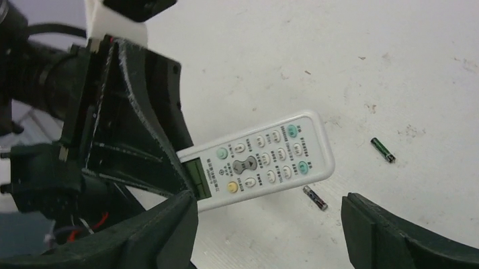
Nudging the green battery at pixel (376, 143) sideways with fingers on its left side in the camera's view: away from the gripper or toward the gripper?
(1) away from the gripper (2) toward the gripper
(1)

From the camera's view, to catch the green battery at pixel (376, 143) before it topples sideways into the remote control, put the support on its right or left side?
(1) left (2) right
(1)

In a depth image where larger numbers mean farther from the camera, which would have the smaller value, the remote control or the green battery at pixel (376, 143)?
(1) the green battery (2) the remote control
(2)

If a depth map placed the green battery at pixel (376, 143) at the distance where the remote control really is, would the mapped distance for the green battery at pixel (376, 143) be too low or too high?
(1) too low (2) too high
(1)

